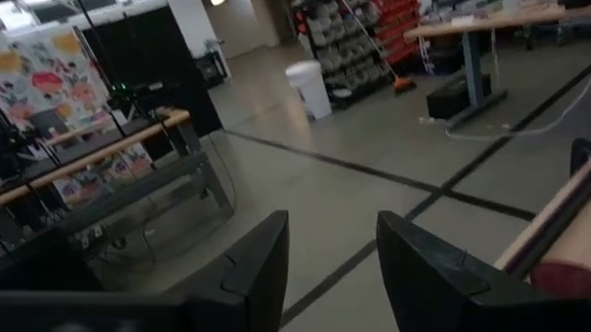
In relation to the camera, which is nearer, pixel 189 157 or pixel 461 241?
pixel 461 241

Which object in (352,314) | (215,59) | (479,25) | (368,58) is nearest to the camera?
(352,314)

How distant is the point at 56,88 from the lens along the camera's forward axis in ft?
10.638

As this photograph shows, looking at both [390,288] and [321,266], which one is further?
[321,266]

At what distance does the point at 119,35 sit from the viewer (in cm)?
351.7

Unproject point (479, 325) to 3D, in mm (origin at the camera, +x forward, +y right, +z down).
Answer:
(55, 30, 26)

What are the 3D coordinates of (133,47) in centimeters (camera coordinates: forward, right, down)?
(359.6, -164.7, -120.7)

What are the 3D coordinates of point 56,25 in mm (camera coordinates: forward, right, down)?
(3551, -2396, -1413)

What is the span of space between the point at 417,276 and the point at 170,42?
13.822ft

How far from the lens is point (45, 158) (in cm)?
224.1

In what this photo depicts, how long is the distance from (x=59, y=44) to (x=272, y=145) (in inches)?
84.96

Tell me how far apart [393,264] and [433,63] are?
4.343m

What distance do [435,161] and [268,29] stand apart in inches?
153.35

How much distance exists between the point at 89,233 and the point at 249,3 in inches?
168.99

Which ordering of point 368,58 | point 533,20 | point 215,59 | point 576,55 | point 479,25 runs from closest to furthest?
point 533,20
point 479,25
point 576,55
point 368,58
point 215,59

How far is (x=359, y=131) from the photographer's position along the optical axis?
333.4 centimetres

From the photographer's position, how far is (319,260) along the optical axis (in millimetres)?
1857

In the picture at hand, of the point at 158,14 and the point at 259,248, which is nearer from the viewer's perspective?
the point at 259,248

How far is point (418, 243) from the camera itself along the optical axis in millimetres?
80

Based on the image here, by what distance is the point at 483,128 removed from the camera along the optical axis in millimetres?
2551

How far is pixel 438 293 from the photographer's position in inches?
2.67

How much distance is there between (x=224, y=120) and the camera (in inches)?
198.61

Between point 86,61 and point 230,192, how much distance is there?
1.908m
